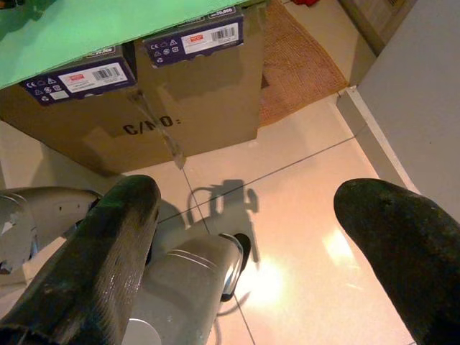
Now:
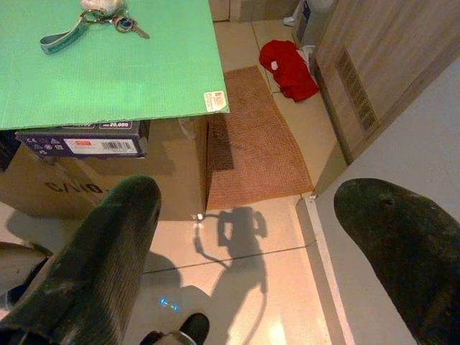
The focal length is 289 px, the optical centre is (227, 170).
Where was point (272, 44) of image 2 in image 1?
out of view
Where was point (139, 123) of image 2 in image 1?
[241, 6]
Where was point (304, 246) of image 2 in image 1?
[353, 137]
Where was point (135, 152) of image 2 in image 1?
[237, 38]
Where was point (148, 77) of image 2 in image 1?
out of view
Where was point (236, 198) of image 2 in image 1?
[280, 110]
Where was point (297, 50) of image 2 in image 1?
out of view
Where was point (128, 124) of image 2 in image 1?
[231, 9]
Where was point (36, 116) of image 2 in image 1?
[152, 22]
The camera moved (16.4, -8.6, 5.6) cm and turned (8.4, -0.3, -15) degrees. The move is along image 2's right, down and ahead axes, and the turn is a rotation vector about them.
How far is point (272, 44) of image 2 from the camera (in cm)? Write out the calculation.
In image 1: out of view, so can't triangulate
Depth by eye ≈ 101.6 cm
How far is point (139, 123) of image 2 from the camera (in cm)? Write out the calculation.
In image 1: (241, 6)
Lens distortion: small
With the camera's turn undone = (241, 6) rotated by (-8.4, 0.3, 15) degrees = (275, 66)
Parallax in x = 275 - 139 = 136 px
Pixels from centre = 275 - 227 = 48 px
Depth = (focal length × move right - pixels from centre × move ahead) / parallax = (289 × 16.4 - 48 × 5.6) / 136 = (4739.6 - 268.8) / 136 = 4470.8 / 136 = 32.9 cm
